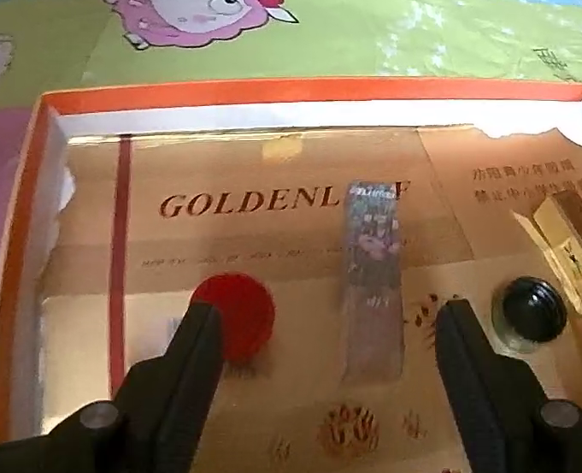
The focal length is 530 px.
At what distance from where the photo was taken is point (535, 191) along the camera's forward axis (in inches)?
9.64

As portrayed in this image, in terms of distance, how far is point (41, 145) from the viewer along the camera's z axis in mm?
207

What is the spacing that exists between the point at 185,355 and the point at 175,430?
0.018 m

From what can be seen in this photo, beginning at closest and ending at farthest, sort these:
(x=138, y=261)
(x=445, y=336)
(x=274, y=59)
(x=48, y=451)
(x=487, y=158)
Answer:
(x=48, y=451) < (x=445, y=336) < (x=138, y=261) < (x=487, y=158) < (x=274, y=59)

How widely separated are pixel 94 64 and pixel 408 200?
0.635ft

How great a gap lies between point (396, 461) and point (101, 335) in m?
0.114

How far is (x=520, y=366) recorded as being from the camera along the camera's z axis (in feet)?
0.300

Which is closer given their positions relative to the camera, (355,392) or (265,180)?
(355,392)

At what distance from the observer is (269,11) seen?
324 millimetres

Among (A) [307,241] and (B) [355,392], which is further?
(A) [307,241]

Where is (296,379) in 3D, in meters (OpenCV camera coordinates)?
(0.001, 0.051, 0.182)

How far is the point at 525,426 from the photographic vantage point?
77mm

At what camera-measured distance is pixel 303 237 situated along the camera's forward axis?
219mm

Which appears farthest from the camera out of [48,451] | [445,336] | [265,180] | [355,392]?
[265,180]

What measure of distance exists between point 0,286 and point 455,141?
22.2 cm

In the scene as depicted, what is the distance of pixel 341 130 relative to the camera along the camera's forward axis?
0.256m

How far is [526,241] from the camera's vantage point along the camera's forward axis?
0.225 m

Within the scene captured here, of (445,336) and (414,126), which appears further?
(414,126)

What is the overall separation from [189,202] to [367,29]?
0.179 meters

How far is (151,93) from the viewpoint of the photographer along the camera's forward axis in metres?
0.224

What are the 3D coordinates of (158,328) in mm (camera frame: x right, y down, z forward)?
(-49, 35, 188)

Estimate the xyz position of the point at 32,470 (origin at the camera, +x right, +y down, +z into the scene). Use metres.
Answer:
(-0.043, 0.040, 0.074)

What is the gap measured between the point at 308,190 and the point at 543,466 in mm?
176
